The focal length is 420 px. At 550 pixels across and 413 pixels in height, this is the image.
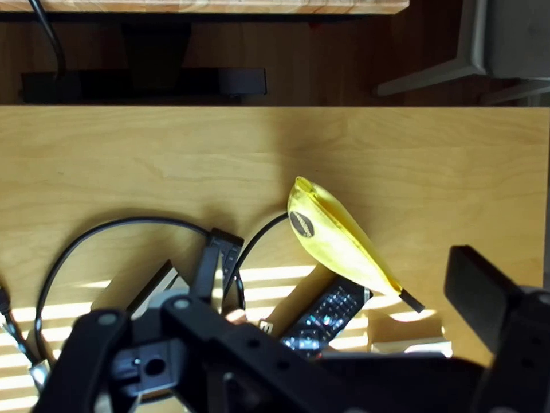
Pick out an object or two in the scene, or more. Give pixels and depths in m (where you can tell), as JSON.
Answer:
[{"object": "yellow banana-shaped pouch", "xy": [340, 236], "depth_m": 0.539}, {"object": "black remote", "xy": [326, 315], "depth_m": 0.590}, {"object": "looped black cable", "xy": [134, 219]}]

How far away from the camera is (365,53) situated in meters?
1.51

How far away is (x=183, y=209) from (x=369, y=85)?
1.17 metres

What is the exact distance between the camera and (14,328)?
0.49m

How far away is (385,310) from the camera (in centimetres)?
64.2

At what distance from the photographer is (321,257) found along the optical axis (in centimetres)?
57.8

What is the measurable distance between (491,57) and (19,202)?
0.96 metres

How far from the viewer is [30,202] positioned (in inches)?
19.13

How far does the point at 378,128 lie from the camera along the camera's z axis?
60.5cm

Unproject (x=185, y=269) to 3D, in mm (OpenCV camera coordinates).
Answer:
(-118, 83, 547)

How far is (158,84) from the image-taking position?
96.7cm

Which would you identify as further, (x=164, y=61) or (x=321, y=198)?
(x=164, y=61)

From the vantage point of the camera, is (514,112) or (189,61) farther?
(189,61)

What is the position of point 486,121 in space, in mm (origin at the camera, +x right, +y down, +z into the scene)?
(320, -129, 655)

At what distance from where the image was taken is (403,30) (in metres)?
1.54

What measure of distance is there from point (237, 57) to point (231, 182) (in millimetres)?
950

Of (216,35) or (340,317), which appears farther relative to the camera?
(216,35)

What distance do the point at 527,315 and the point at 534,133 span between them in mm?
691
